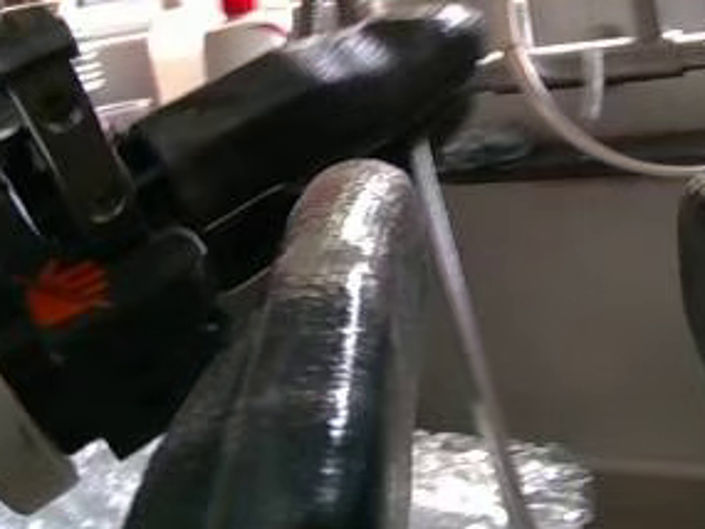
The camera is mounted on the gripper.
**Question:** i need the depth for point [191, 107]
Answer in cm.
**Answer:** 17.0 cm

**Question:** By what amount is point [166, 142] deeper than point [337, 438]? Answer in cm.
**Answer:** 10.3 cm

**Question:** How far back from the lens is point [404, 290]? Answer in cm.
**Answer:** 8.3 cm

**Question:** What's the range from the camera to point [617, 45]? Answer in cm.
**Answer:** 63.0 cm

